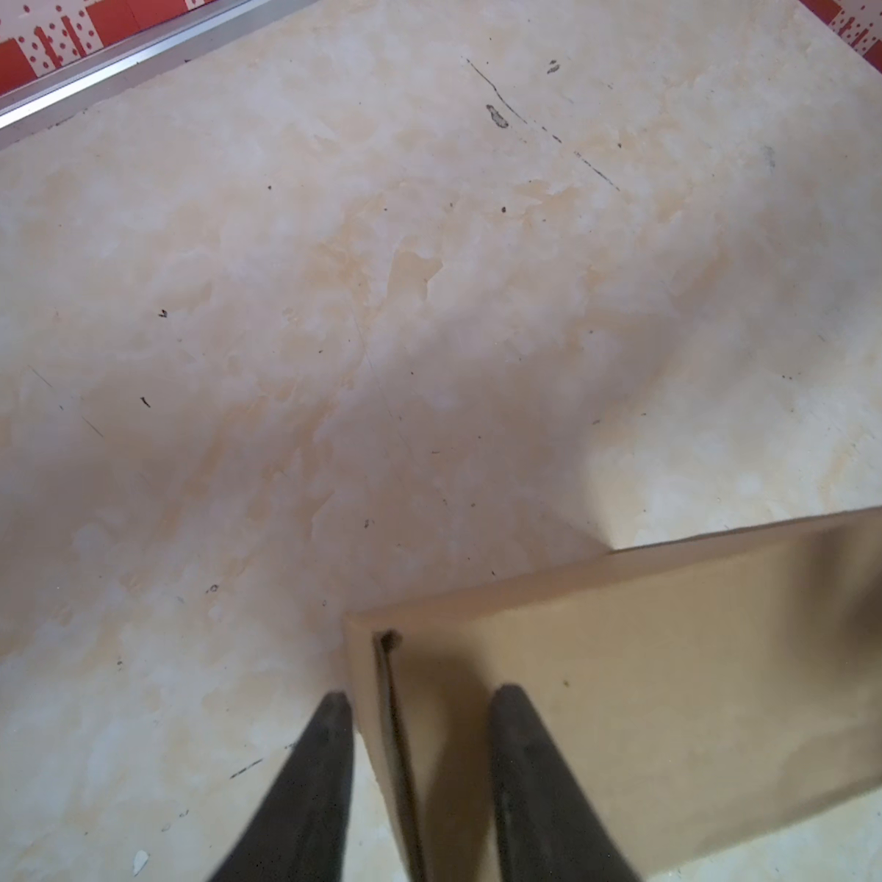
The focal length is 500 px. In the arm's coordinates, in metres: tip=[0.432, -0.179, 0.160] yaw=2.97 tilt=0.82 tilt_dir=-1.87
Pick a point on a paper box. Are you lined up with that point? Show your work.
Paper box: pixel (659, 688)
Going straight down, the gripper lands at: (416, 722)
Error right in the image: about 0.052 m
Error up in the image: about 0.005 m
Image right, in the arm's axes = (cos(yaw), sin(yaw)) = (cos(2.97), sin(2.97)) = (-0.985, 0.171)
Image up, in the arm's axes = (-sin(yaw), cos(yaw)) = (-0.171, -0.985)
Move = error right * image right + error up * image up = 0.052 * (-0.985, 0.171) + 0.005 * (-0.171, -0.985) = (-0.052, 0.004) m
Target = tip + move = (0.432, -0.179) + (-0.052, 0.004) = (0.380, -0.175) m
Distance to move = sqrt((-0.052)^2 + 0.004^2) = 0.052 m
Lined up (within 0.02 m)? 0.052 >= 0.02, so no
